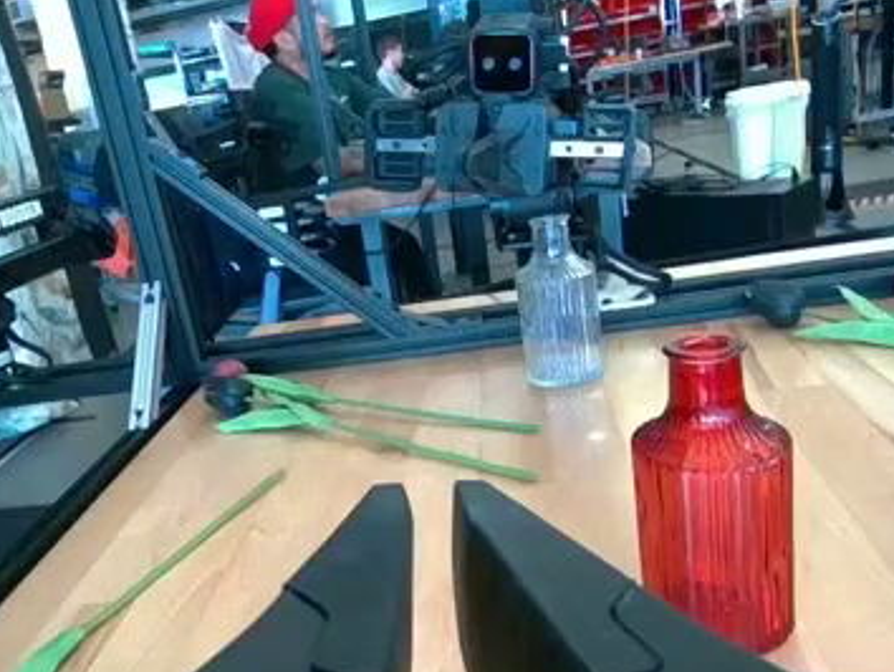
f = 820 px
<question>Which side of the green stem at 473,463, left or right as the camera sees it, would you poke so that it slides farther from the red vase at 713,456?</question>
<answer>right</answer>
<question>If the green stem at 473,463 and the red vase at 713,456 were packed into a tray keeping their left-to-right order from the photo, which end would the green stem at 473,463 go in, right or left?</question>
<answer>left</answer>
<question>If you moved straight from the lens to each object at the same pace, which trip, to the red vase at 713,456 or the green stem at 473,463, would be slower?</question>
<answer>the green stem</answer>
